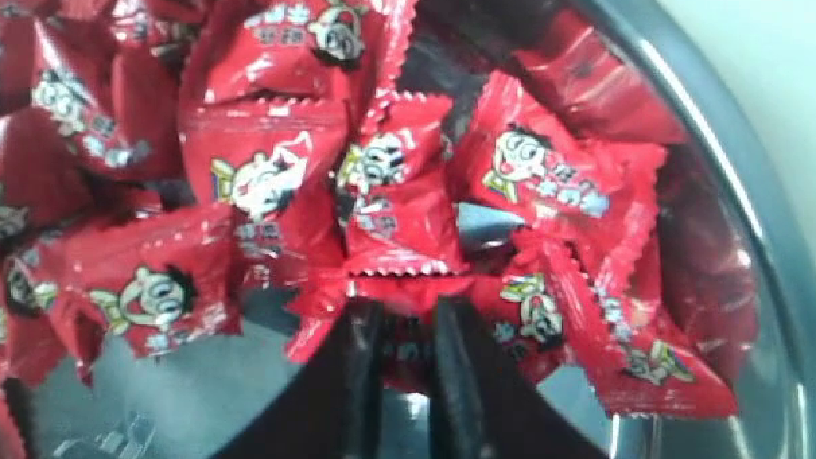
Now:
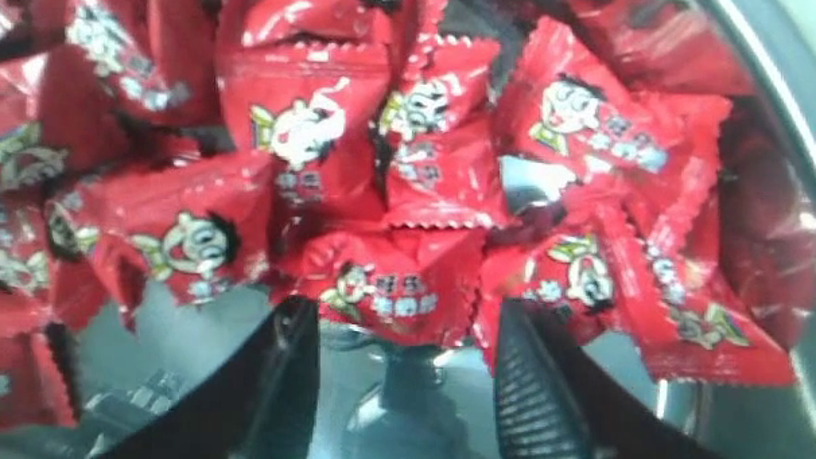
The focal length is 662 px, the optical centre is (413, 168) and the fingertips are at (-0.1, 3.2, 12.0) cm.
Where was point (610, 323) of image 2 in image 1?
[563, 359]
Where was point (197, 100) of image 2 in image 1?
[158, 156]
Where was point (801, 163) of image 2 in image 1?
[733, 205]
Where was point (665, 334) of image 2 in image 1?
[616, 370]
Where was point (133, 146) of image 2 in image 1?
[94, 202]
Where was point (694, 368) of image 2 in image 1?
[645, 403]
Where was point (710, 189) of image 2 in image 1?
[650, 232]
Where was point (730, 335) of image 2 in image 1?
[675, 371]
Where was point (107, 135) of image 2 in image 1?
[68, 192]
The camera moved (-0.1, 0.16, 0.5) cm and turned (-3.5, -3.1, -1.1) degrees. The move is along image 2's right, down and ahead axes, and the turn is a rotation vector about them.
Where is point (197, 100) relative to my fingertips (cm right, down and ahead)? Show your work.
Same point in image 1: (158, 156)
Lens distortion: small
Corrected for the turn = (158, 156) rotated by (3.5, 3.1, 1.1) degrees = (198, 112)
Disparity in y = 112 - 100 = 12 px
Pixels from centre = 112 - 168 = -56 px
Depth = (focal length × move down - pixels from centre × move ahead) / disparity = (662 × 0.16 - (-56) × 0.5) / 12 = (105.92 - (-28)) / 12 = 133.92 / 12 = 11.2 cm
Right of the camera = (x - centre x) × depth / focal length = (197 - 413) × 11.2 / 662 = -3.7 cm
Down from the camera = (y - centre y) × depth / focal length = (100 - 168) × 11.2 / 662 = -1.2 cm
Offset = (right, down, depth) - fingertips = (-3.7, -1.2, 11.2) - (-0.1, 3.2, 12.0) = (-3.6, -4.4, -0.8) cm
Is that point where the fingertips would close? no
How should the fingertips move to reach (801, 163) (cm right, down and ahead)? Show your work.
Same point in image 1: (733, 205)
Lens distortion: small
Corrected for the turn = (733, 205) rotated by (3.5, 3.1, 1.1) degrees = (777, 172)
Disparity in x = 777 - 801 = -24 px
Pixels from centre = 777 - 413 = 364 px
Depth = (focal length × move right - pixels from centre × move ahead) / disparity = (662 × (-0.1) - 364 × 0.5) / (-24) = (-66.2 - 182) / (-24) = -248.2 / (-24) = 10.3 cm
Right of the camera = (x - centre x) × depth / focal length = (801 - 413) × 10.3 / 662 = 6.0 cm
Down from the camera = (y - centre y) × depth / focal length = (163 - 168) × 10.3 / 662 = -0.1 cm
Offset = (right, down, depth) - fingertips = (6.0, -0.1, 10.3) - (-0.1, 3.2, 12.0) = (6.1, -3.3, -1.7) cm
Is that point where the fingertips would close? no
